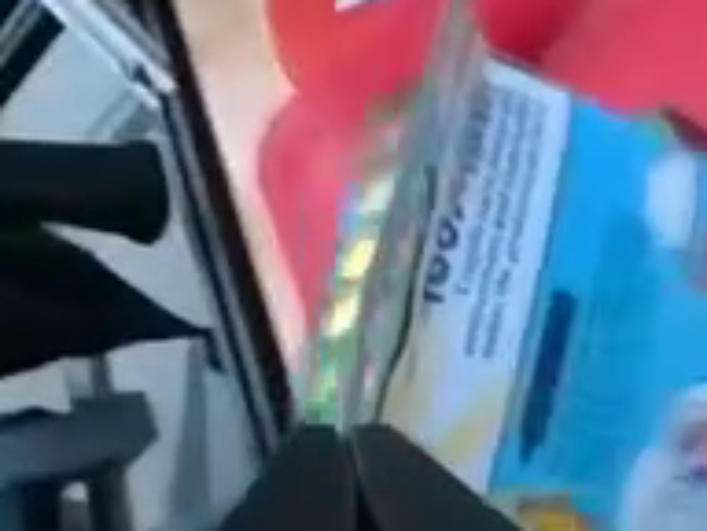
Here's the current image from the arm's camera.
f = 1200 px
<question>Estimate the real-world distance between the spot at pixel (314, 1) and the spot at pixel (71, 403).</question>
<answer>Straight line: 739 mm.</answer>
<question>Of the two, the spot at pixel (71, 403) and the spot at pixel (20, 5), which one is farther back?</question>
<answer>Probably the spot at pixel (71, 403).</answer>
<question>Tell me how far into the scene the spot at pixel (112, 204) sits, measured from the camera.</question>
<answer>About 1179 mm from the camera.</answer>
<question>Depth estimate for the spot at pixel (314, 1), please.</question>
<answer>Roughly 464 mm.</answer>
